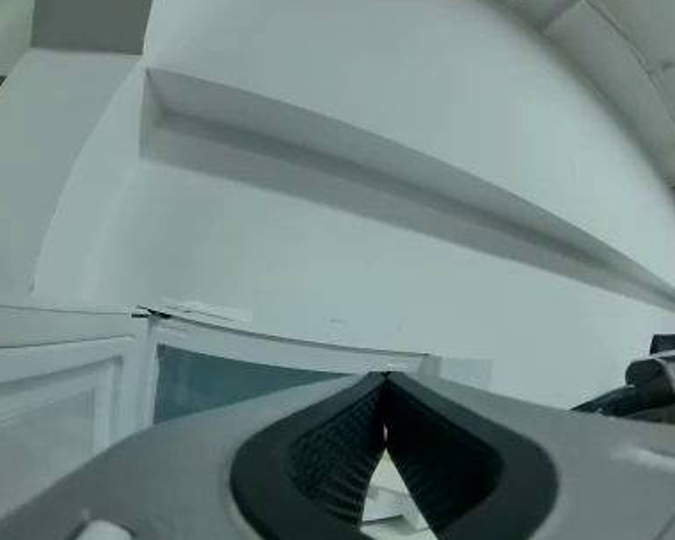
- deeper of the surface at (x=626, y=311) and the surface at (x=491, y=185): The surface at (x=626, y=311)
- the surface at (x=388, y=178) depth: 76.2 centimeters
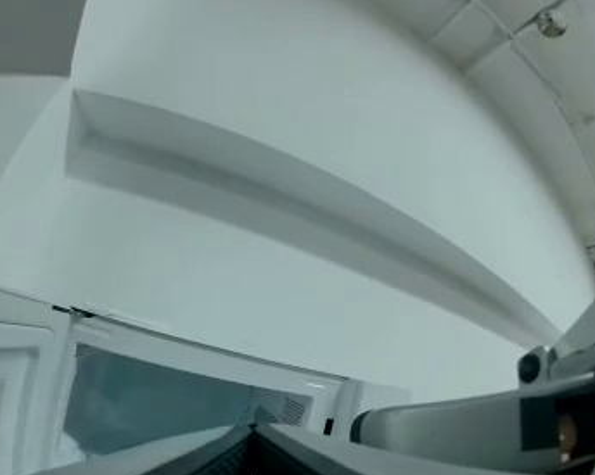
- deeper of the surface at (x=298, y=382) and the surface at (x=44, y=259): The surface at (x=44, y=259)
- the surface at (x=140, y=170) depth: 62.7 centimeters
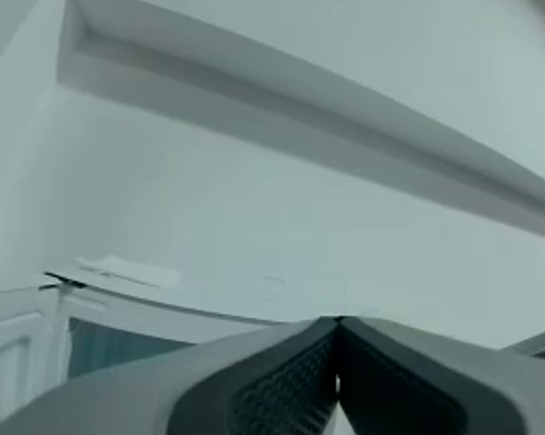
- deeper of the surface at (x=295, y=410) and the surface at (x=321, y=190): The surface at (x=321, y=190)
- the surface at (x=311, y=201) depth: 69.5 centimeters
